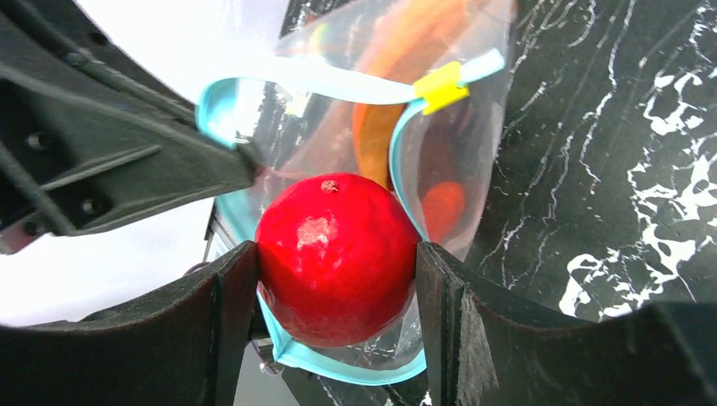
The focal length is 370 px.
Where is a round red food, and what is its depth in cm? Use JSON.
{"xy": [336, 238], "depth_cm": 12.8}
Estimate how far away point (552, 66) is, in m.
0.294
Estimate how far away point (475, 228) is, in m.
0.326
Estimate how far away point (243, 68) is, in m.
0.119
